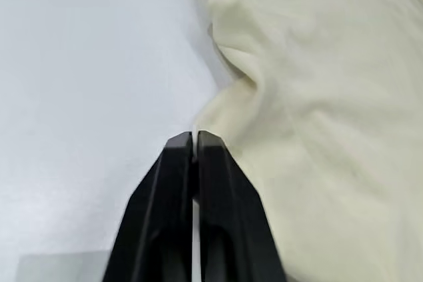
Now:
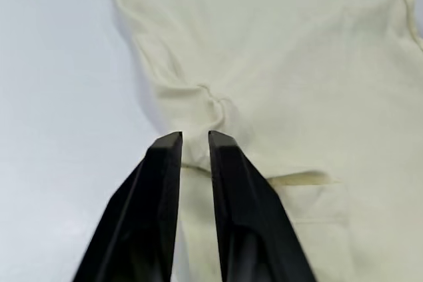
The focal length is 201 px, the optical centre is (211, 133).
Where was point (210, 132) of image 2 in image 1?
on the gripper
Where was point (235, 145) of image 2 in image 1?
on the gripper
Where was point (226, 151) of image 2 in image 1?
on the gripper
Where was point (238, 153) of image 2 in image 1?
on the gripper
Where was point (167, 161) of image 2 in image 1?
on the gripper
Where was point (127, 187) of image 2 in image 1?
on the gripper
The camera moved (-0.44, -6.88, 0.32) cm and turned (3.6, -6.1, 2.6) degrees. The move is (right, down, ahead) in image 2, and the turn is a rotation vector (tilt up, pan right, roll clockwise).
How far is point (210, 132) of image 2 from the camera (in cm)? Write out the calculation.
Match in image 1: it moves with the camera, so can't triangulate
Estimated depth: about 8.9 cm
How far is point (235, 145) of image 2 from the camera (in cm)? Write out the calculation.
Match in image 1: it moves with the camera, so can't triangulate
Estimated depth: about 7.6 cm
